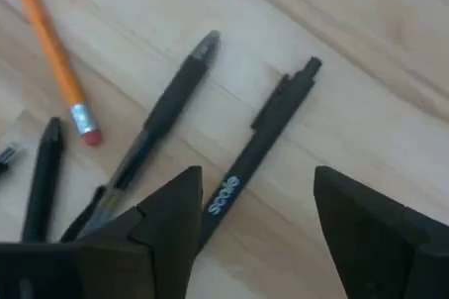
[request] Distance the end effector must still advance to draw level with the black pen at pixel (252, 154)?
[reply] 0.031 m
